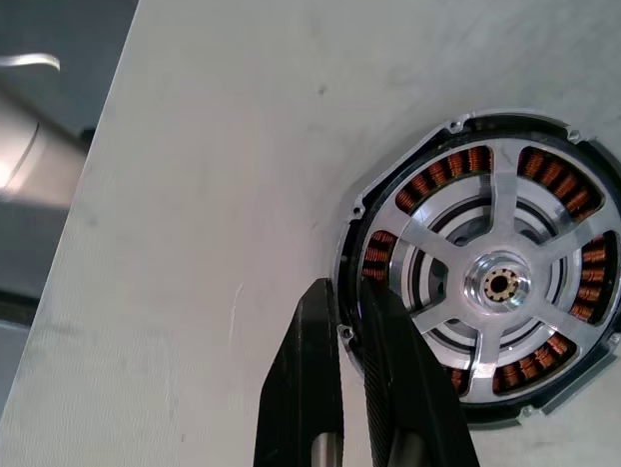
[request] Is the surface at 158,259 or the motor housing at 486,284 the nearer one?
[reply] The motor housing at 486,284
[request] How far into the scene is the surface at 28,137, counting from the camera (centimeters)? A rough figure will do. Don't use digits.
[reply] Thirty-one centimetres
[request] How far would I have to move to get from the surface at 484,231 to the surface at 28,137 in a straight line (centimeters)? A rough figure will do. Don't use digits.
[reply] Thirty-five centimetres
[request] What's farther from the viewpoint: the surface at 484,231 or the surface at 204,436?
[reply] The surface at 204,436
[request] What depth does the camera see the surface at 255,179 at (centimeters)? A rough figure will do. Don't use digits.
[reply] Thirteen centimetres
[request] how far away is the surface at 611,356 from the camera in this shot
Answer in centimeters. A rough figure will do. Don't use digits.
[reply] Eleven centimetres
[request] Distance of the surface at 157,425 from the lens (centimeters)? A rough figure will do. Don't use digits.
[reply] Fourteen centimetres
